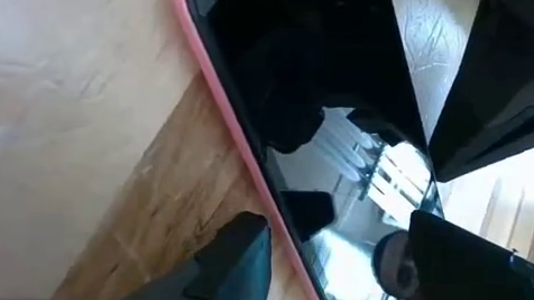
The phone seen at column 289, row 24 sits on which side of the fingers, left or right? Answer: left
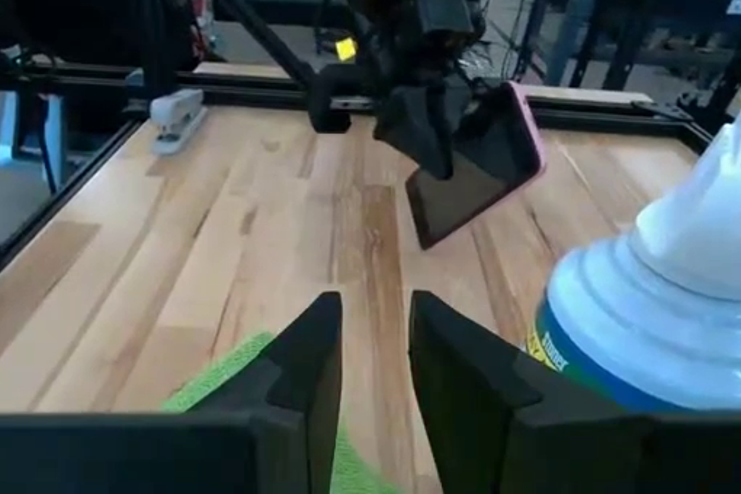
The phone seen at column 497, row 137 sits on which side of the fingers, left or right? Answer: right
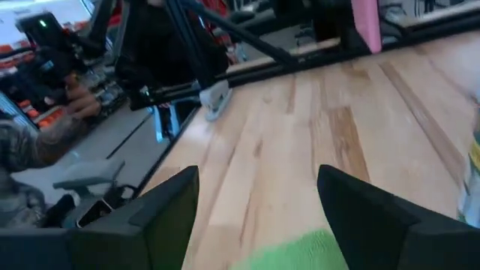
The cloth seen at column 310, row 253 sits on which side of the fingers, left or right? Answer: right
